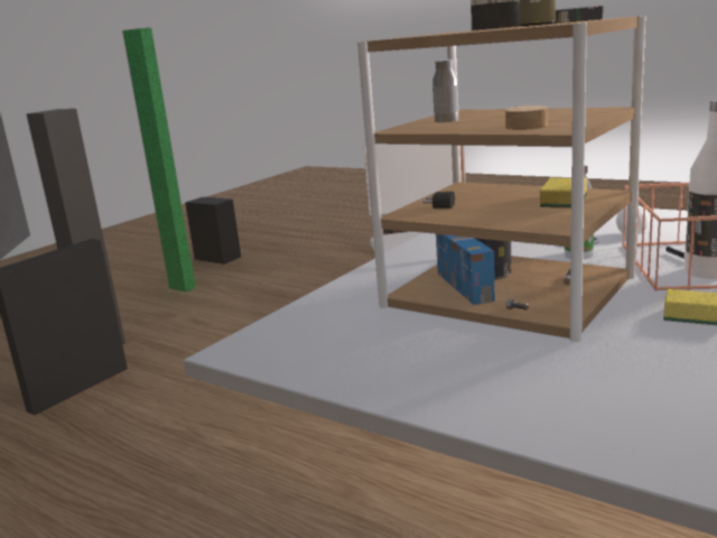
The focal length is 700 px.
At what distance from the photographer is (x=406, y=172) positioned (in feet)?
9.587

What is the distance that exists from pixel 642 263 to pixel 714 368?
1.266 feet

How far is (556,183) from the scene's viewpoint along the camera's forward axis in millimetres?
1179

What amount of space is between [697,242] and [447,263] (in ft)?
1.417

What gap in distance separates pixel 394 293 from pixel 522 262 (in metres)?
0.272

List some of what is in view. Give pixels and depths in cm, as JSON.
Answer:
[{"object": "cylinder", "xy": [525, 118], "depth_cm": 102.0}, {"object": "bottle", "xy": [445, 92], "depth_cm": 116.8}, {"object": "box", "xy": [578, 15], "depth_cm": 107.1}]

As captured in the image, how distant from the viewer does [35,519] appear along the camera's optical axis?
2086mm

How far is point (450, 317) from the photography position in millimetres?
1153

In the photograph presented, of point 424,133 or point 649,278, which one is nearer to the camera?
point 424,133

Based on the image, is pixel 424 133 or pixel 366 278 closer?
pixel 424 133

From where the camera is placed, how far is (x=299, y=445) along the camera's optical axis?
7.689ft

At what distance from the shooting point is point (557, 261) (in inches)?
52.08

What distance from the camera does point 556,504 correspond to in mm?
1946

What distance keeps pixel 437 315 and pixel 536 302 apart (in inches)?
6.38

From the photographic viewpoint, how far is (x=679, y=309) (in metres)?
1.056

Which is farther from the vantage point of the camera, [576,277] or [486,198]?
[486,198]

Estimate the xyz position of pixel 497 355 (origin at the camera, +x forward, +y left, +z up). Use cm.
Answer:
(100.8, -20.1, -12.5)

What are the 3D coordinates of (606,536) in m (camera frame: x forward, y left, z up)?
(1.813, -0.643, -0.693)
